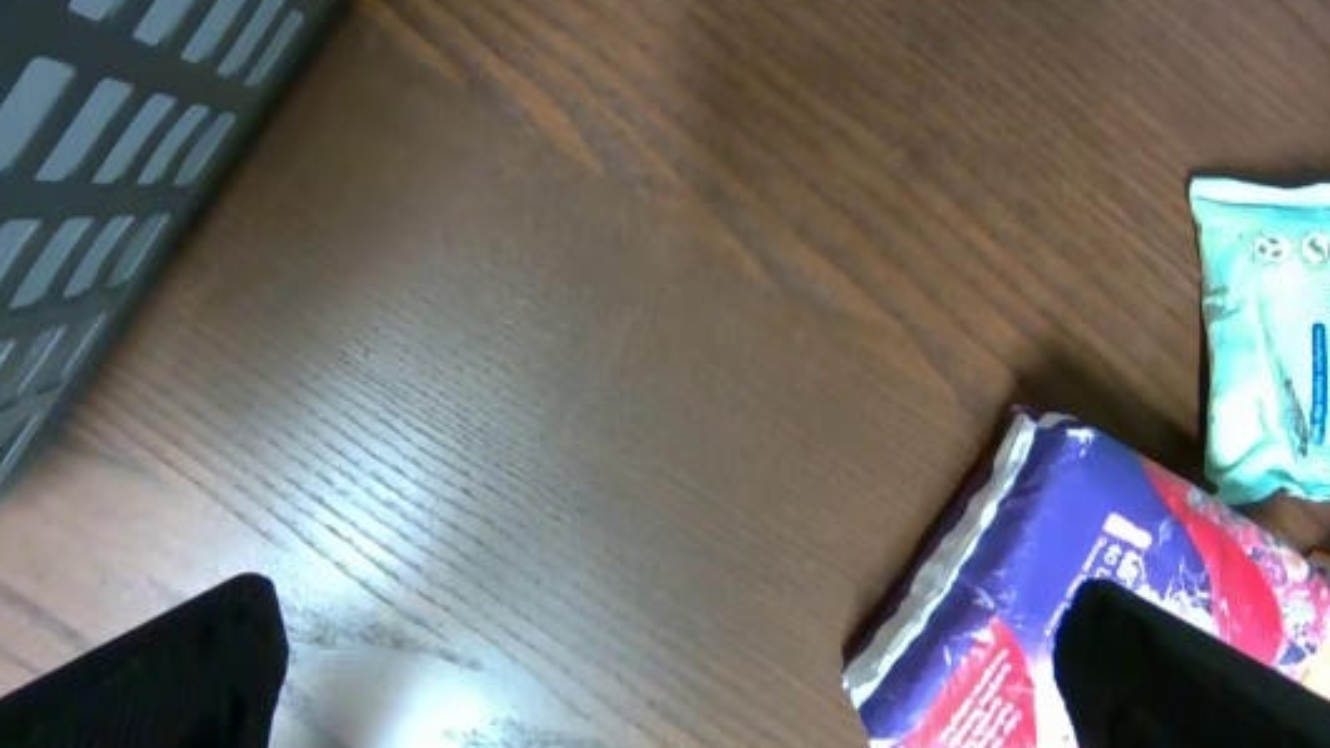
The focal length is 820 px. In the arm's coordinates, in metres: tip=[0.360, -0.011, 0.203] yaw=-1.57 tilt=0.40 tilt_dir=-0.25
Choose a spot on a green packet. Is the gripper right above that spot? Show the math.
Green packet: at (1316, 249)
Spot straight below the gripper: (604, 386)
Error right in the picture ≈ 0.255 m
Error up in the picture ≈ 0.055 m
Picture right, in the arm's axes = (cos(yaw), sin(yaw)) = (cos(-1.57), sin(-1.57)) = (0.001, -1.000)
Picture up, in the arm's axes = (-sin(yaw), cos(yaw)) = (1.000, 0.001)
Move = error right × picture right + error up × picture up = 0.255 × (0.001, -1.000) + 0.055 × (1.000, 0.001) = (0.055, -0.255) m
Goal = tip + move = (0.360, -0.011) + (0.055, -0.255) = (0.415, -0.266) m
Distance to move = √(0.055² + (-0.255)²) = 0.261 m
Lined up (within 0.02 m)? 0.261 ≥ 0.02, so no
